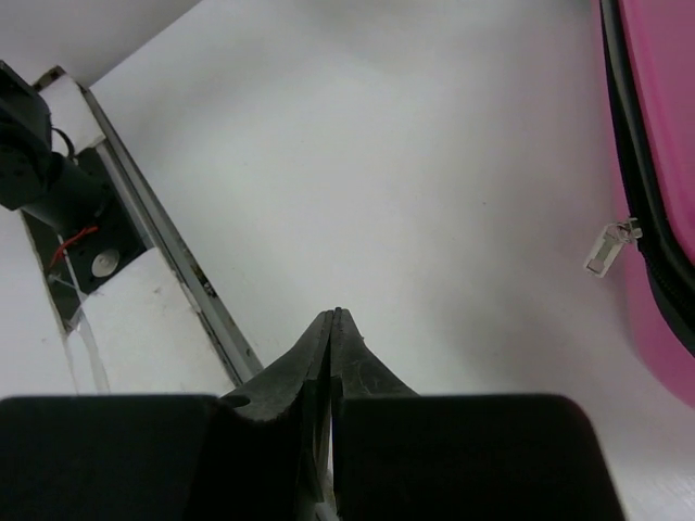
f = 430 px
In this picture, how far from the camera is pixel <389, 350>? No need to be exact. It's about 29 centimeters away.
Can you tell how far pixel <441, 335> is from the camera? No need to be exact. Close to 28 centimeters.
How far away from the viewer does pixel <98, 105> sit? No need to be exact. It's roughly 56 centimeters from the lens.
